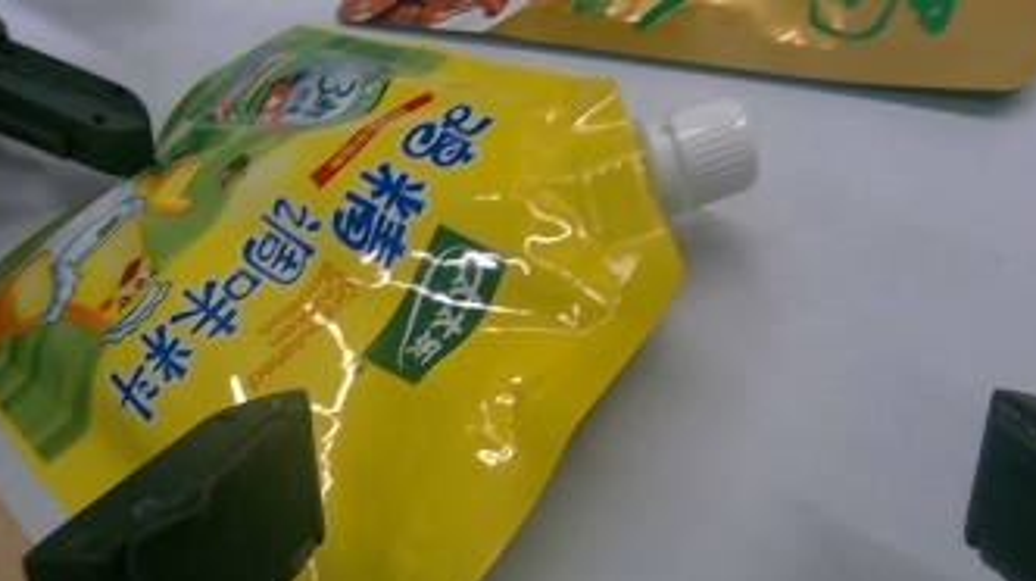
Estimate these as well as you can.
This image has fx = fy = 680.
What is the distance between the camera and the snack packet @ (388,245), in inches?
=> 5.9in
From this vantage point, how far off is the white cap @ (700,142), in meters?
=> 0.136m
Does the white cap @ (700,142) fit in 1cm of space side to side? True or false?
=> false
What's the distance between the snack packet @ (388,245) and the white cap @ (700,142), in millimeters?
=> 70mm
